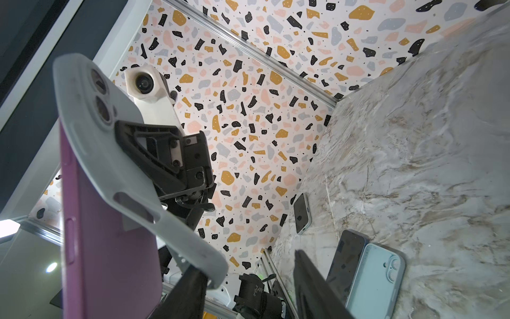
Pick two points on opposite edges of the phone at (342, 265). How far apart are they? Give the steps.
Actual size: about 5.5 cm
Endpoints: (332, 261), (355, 270)
Size in pixels = sqrt((355 - 332)^2 + (270 - 261)^2) = 25 px
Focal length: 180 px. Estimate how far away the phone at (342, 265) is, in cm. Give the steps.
Depth = focal length * actual size / size in pixels = 180 * 5.5 / 25 = 39.6 cm
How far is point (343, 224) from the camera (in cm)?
44.9
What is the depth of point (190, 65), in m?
0.828
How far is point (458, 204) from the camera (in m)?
0.263
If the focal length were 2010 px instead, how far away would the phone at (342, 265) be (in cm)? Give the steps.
Depth = focal length * actual size / size in pixels = 2010 * 5.5 / 25 = 442.2 cm
